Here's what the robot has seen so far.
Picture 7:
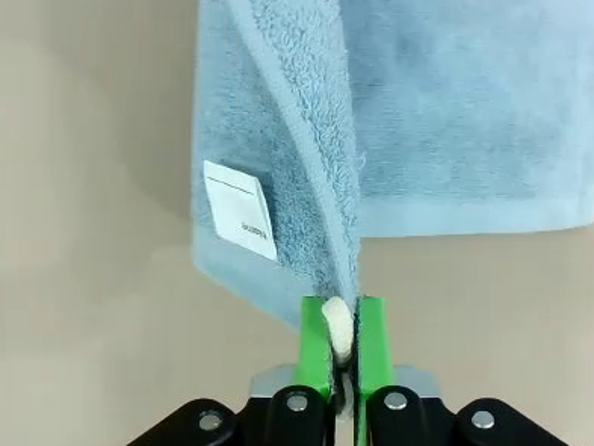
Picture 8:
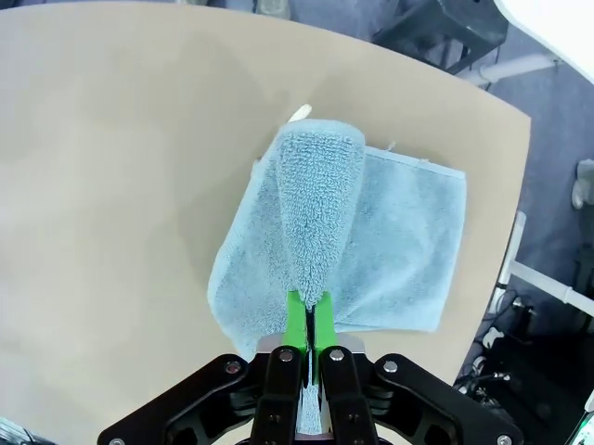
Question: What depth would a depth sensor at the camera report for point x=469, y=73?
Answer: ~0.796 m

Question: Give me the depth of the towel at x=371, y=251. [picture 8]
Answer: ~0.308 m

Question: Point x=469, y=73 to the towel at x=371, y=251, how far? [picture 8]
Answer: ~0.796 m

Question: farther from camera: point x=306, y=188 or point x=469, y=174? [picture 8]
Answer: Point x=469, y=174

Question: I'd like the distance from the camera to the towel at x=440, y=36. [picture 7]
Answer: ~0.237 m

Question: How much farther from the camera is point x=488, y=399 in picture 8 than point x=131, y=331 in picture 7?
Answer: 1.115 m

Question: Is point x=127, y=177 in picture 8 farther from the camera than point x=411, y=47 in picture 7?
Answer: Yes

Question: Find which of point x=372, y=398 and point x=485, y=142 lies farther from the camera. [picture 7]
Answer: Point x=485, y=142

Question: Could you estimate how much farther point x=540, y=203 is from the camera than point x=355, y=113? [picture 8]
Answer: ~1.056 m

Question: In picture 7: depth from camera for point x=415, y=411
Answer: ~0.104 m

